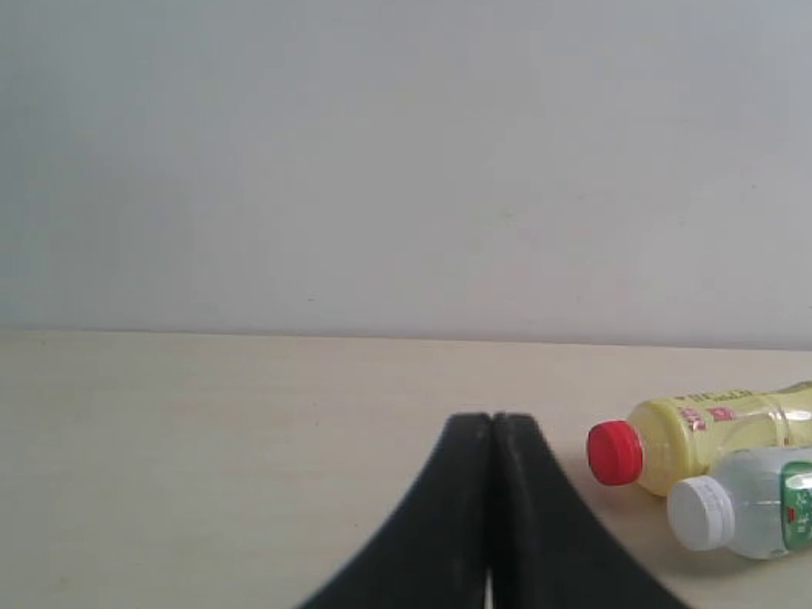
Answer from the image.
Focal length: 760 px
In this image, is the red cap narrower than 8 cm? Answer: Yep.
From this vantage point, how far off is the yellow bottle at column 669, row 441? Use a full sentence. Answer: The yellow bottle at column 669, row 441 has a depth from the camera of 48.9 cm.
Looking at this photo, what's the depth of the red cap? Use a full sentence. Answer: The photo places the red cap at a depth of 49.1 cm.
